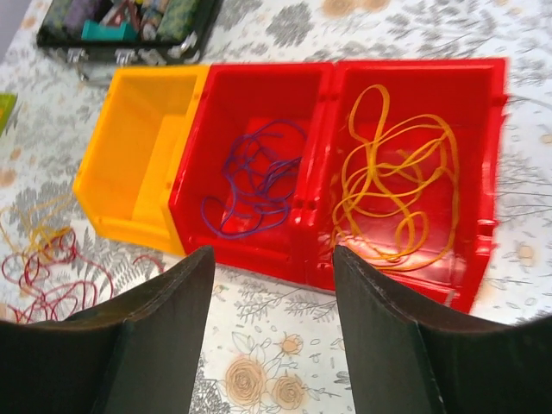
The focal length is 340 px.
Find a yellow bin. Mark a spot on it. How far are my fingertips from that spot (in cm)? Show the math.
Where the fingertips would meet: at (273, 254), depth ≈ 14.9 cm
Yellow bin: at (127, 172), depth ≈ 38.1 cm
Forward = object depth − fingertip depth = 38.1 − 14.9 = 23.2 cm
Right of the fingertips ≈ -16.7 cm
Down from the fingertips ≈ -6.3 cm
Distance = √(forward² + right² + down²) = √(23.2² + (-16.7)² + (-6.3)²) = 29.3 cm
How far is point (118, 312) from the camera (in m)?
0.076
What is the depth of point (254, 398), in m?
0.298
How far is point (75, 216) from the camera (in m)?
0.434
